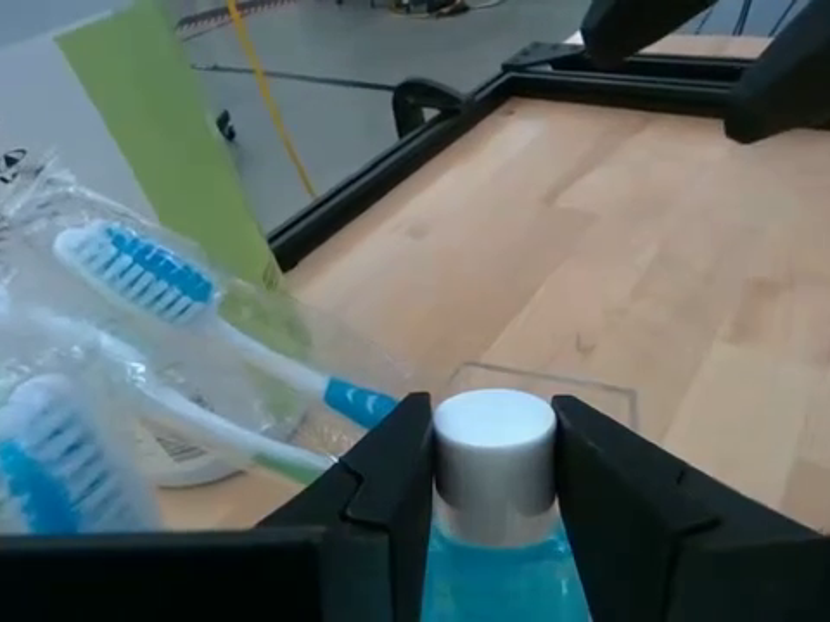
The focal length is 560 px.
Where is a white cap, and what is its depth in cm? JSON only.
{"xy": [495, 422], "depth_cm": 9.6}
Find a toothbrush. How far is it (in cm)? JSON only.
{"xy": [130, 268], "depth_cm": 10.4}
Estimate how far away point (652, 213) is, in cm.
34.8
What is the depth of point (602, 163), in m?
0.404
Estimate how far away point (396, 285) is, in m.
0.339
